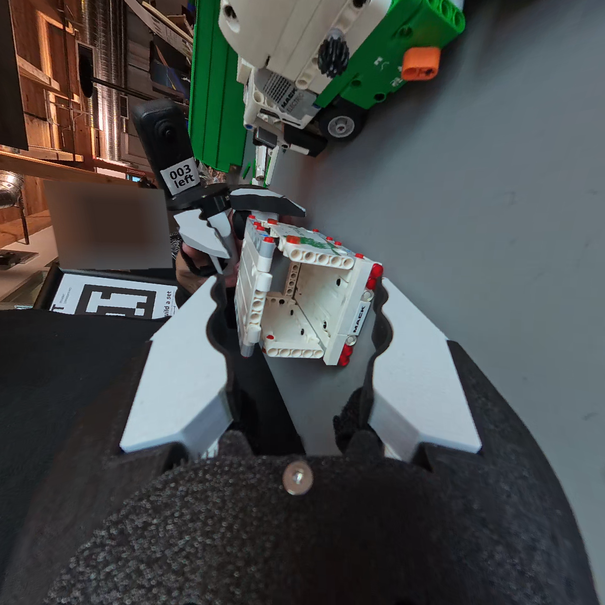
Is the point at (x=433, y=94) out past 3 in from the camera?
yep
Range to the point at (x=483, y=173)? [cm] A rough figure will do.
10 cm
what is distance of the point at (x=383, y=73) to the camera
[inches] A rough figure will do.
5 in
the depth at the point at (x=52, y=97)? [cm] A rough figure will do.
444 cm
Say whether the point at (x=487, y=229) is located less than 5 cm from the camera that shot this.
nope
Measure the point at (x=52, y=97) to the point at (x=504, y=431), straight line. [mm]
7206 mm
